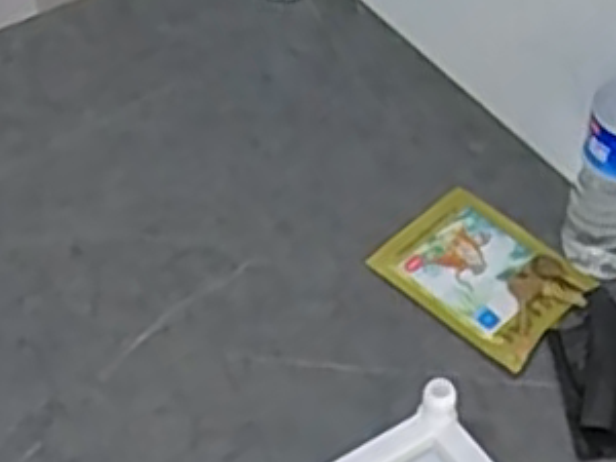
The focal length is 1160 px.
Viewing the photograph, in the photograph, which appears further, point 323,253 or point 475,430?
point 323,253

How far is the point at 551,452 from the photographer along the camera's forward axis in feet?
2.598

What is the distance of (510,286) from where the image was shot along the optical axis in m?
0.879

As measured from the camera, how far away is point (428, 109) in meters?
1.009

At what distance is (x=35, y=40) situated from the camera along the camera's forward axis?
41.86 inches

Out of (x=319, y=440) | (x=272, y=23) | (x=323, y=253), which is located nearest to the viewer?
(x=319, y=440)

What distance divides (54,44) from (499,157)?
0.415 metres

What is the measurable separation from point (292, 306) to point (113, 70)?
0.303 meters

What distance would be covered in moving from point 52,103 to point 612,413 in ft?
1.755

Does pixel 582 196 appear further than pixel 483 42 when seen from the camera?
No

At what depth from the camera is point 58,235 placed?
0.914m

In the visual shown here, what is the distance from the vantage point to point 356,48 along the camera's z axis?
42.39 inches

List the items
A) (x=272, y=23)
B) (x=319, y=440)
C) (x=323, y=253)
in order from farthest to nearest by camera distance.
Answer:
(x=272, y=23)
(x=323, y=253)
(x=319, y=440)

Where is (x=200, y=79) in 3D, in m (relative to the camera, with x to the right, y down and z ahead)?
(-0.098, -0.138, 1.046)

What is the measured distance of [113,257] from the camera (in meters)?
0.901

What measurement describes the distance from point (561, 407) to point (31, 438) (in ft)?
1.207

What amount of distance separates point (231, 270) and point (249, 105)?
182 mm

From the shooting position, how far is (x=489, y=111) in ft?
3.254

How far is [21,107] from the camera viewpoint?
0.994 m

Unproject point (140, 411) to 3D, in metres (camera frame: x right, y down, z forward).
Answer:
(-0.117, 0.127, 0.816)

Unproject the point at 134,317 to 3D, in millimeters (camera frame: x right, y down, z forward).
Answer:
(-129, 64, 866)

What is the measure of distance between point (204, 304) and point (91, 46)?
0.308m

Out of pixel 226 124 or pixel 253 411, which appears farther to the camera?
pixel 226 124
